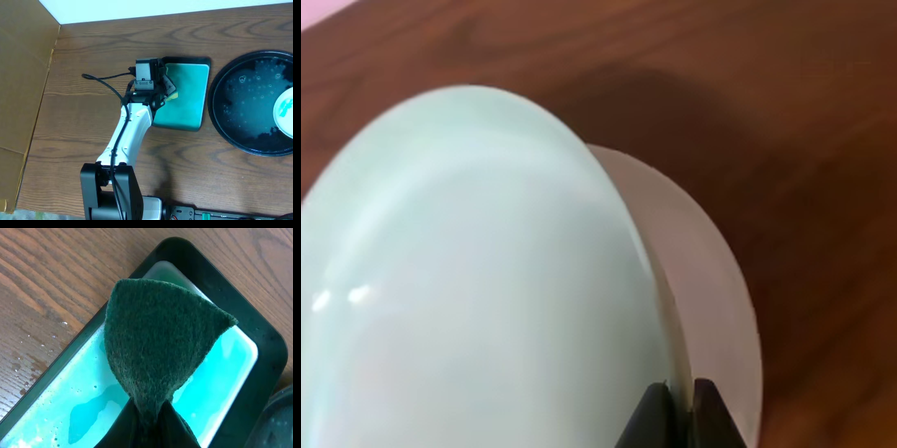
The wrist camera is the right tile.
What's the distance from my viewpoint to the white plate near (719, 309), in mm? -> approx. 157mm
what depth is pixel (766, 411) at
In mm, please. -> approx. 171mm
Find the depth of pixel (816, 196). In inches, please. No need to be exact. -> approx. 7in
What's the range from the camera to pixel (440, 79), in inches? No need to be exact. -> approx. 12in
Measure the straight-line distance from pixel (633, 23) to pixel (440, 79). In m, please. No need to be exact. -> approx. 0.11m
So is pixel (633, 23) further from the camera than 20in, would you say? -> no
